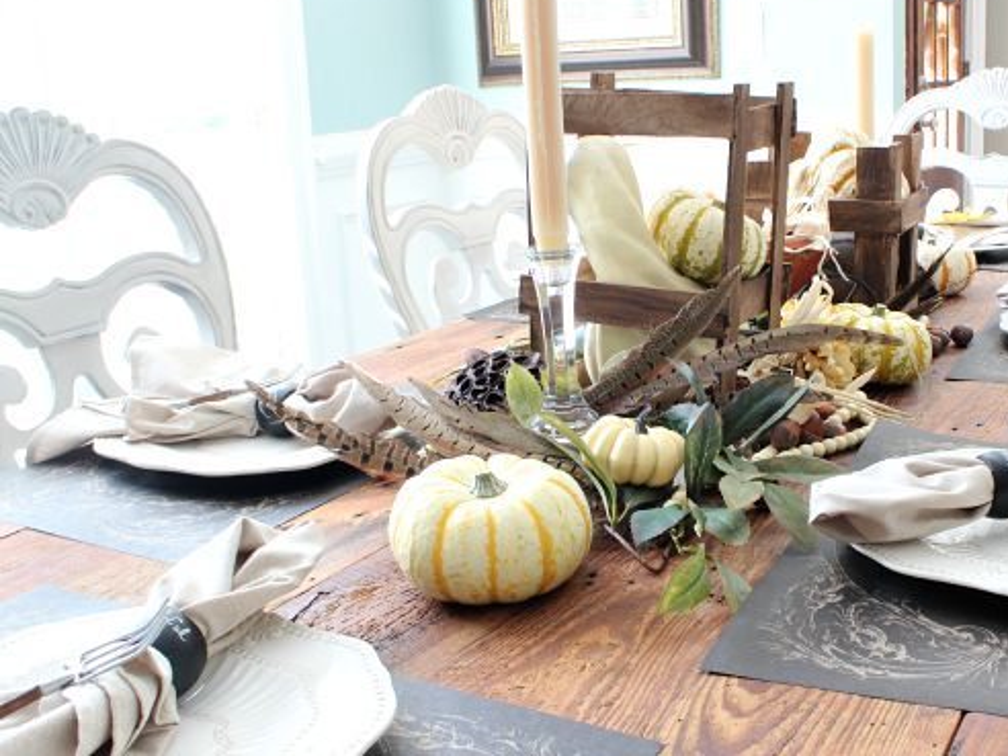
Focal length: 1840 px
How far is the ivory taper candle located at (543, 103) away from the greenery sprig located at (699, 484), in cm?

35 cm

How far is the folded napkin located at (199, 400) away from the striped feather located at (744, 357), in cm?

56 cm

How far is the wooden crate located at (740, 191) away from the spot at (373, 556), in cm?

48 cm

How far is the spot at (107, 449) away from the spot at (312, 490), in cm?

22 cm

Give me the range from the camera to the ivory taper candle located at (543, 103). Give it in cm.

159 cm

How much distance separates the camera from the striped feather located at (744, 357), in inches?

64 in

